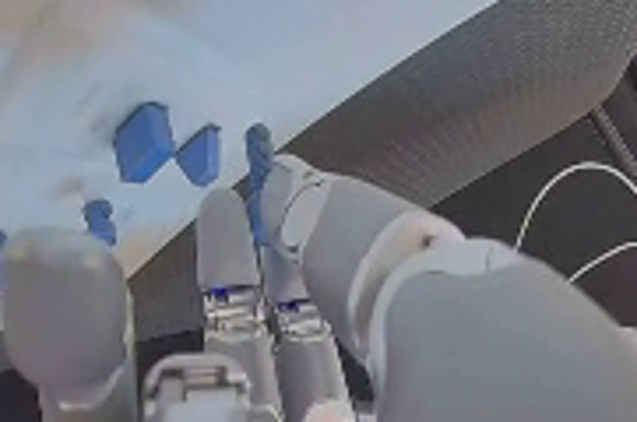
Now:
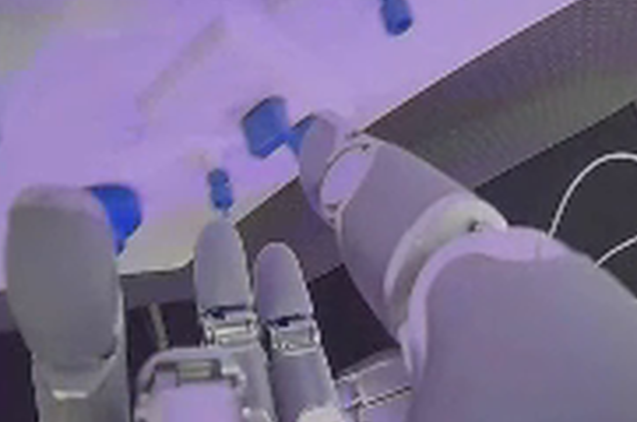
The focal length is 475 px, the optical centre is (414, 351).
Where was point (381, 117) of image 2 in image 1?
[306, 128]
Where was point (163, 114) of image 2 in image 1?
[11, 135]
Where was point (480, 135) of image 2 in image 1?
[430, 150]
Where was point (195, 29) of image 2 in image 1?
[24, 17]
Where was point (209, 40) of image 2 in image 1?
[48, 31]
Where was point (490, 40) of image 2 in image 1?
[432, 30]
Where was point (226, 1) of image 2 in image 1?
out of view
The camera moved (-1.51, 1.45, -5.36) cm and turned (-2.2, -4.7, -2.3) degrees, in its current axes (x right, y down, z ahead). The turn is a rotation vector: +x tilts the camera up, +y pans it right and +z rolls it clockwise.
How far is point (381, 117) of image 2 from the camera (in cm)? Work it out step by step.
Same point in image 1: (306, 128)
Lens distortion: too large to triangulate
Depth by eye ≈ 31.6 cm
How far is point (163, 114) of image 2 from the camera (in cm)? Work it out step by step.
Same point in image 1: (11, 135)
Lens distortion: too large to triangulate
Depth by eye ≈ 18.6 cm
